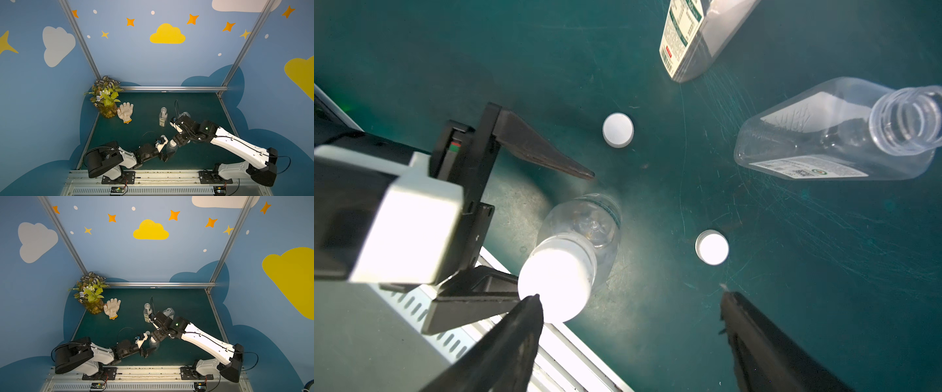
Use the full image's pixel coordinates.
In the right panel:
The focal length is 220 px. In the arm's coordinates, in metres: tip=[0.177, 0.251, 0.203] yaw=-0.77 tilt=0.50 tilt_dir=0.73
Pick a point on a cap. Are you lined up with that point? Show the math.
Cap: at (555, 282)
Spot straight below the gripper: (624, 231)
Offset right in the image ≈ -0.037 m
Offset up in the image ≈ 0.006 m (as if seen from straight overhead; perspective puts the point's pixel below the landing spot)
Image right, in the arm's axes = (cos(yaw), sin(yaw)) = (cos(-0.77), sin(-0.77)) = (0.718, -0.696)
Image up, in the arm's axes = (-sin(yaw), cos(yaw)) = (0.696, 0.718)
Move = offset right × image right + offset up × image up = -0.037 × (0.718, -0.696) + 0.006 × (0.696, 0.718) = (-0.022, 0.030) m
Goal = tip + move = (0.177, 0.251) + (-0.022, 0.030) = (0.155, 0.281) m
Length of the move = √((-0.022)² + 0.030²) = 0.037 m
Lined up (within 0.02 m)? 0.037 ≥ 0.02, so no
